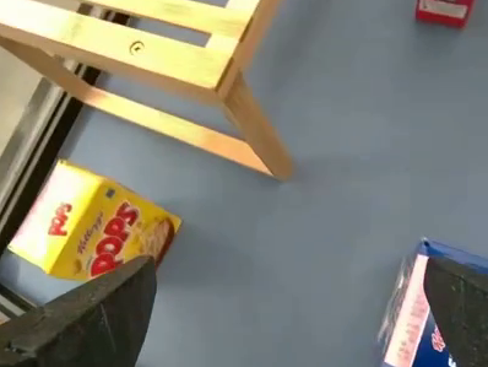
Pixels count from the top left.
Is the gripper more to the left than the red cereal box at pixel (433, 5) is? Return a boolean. True
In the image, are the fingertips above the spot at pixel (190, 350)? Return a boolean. True
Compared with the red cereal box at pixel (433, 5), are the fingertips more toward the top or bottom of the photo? Bottom
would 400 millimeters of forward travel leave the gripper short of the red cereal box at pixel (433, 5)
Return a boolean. False
